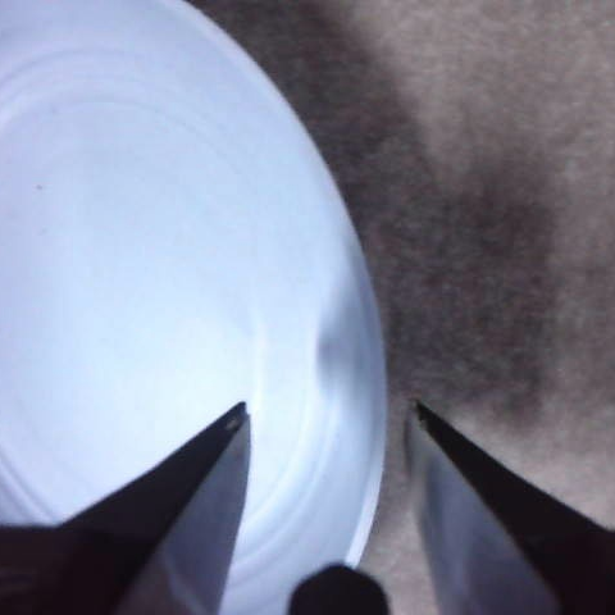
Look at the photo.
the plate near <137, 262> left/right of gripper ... left
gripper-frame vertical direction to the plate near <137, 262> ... up
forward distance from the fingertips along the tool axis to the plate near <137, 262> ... 3.9 cm
